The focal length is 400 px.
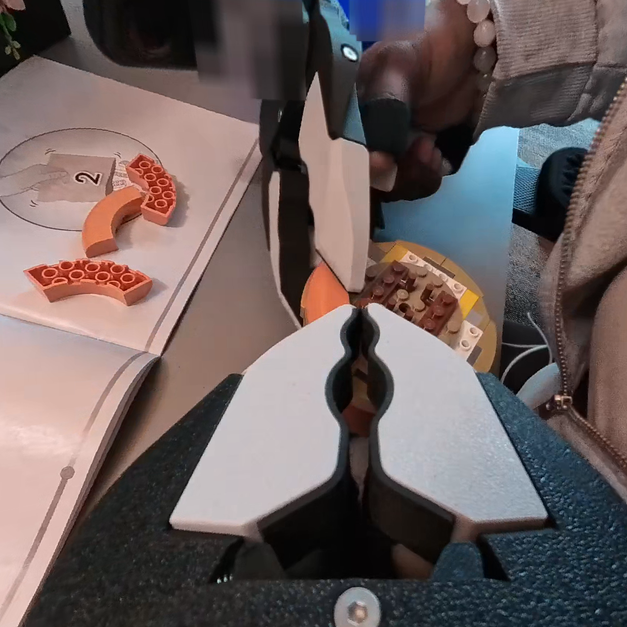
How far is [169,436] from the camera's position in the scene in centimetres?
8.2

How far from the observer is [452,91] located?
0.219 metres

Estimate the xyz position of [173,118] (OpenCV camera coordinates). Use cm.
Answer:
(-9.6, -13.7, 30.7)

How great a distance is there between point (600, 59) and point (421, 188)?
0.129 metres

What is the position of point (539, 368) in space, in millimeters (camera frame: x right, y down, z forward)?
(156, 39, 255)

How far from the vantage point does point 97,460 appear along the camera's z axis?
0.567 ft

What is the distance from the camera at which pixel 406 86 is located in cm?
19.5

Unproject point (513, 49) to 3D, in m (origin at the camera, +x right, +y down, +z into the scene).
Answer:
(0.110, -0.142, 0.215)

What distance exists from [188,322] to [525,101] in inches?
9.36

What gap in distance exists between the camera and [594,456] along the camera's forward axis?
179mm

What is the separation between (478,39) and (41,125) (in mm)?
271

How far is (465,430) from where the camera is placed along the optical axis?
0.075m

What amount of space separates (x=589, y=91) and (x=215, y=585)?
31.1 cm

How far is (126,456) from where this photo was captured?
18.2 centimetres

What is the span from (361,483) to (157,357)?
117 millimetres

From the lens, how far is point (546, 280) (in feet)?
0.690

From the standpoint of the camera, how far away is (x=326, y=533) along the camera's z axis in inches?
2.85
